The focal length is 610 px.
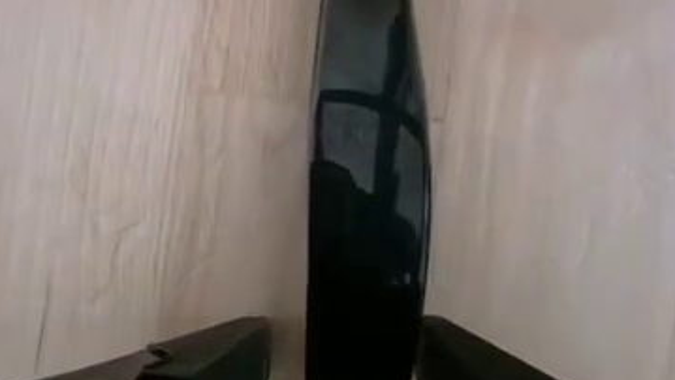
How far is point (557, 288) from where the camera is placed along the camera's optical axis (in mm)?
112

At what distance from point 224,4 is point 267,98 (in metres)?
0.02

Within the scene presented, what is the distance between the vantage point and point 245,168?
4.12 inches

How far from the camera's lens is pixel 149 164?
0.335ft

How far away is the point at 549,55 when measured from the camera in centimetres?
11.5

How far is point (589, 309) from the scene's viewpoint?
11.2cm

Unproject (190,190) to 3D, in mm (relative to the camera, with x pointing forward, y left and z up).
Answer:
(103, 25, 0)

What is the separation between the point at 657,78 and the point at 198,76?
8.2 cm

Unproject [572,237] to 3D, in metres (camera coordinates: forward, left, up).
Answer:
(0.113, -0.041, -0.009)

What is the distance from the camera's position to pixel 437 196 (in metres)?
0.11

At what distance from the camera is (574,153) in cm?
11.4

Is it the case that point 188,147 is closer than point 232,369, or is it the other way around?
point 232,369

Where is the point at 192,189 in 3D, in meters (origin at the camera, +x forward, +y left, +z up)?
(0.103, 0.025, 0.000)

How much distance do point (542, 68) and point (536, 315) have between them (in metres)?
0.04

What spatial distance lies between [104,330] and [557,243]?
3.17 inches

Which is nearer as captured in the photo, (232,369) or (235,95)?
(232,369)

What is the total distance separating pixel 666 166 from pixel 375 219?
54mm

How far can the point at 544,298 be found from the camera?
11.1 centimetres

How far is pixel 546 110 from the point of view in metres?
0.11

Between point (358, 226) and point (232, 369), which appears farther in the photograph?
point (358, 226)
